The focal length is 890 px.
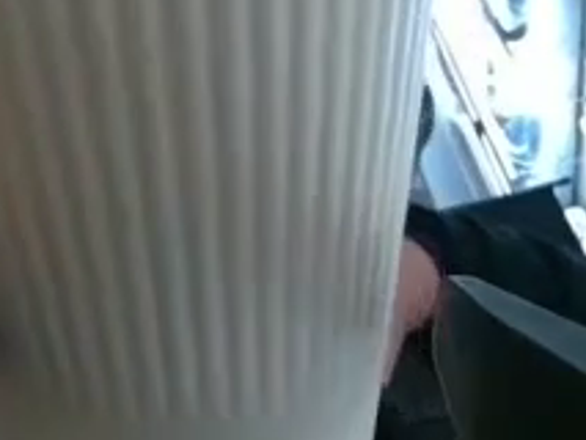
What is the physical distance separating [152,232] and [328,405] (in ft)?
0.120

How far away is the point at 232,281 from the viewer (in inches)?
3.83

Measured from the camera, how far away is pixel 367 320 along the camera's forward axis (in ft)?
0.372

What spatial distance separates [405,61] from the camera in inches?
3.87

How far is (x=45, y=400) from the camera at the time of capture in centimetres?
10.7

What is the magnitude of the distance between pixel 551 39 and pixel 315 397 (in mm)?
4556

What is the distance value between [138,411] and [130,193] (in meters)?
0.030

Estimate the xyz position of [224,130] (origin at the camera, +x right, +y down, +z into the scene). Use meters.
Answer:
(-0.007, -0.009, 0.088)

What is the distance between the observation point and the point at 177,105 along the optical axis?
8.5 centimetres

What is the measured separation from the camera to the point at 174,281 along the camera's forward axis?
0.095 meters

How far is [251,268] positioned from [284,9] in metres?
0.029

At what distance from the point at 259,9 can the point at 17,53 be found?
0.076ft

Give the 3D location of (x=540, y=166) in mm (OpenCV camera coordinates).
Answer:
(1122, -258, 4455)

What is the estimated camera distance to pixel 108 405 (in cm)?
10.5

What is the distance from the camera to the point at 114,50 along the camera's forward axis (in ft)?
0.265

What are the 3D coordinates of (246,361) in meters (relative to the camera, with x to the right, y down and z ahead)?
(-0.006, 0.016, 0.104)

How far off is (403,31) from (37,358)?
2.18 inches

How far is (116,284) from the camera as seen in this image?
95 mm
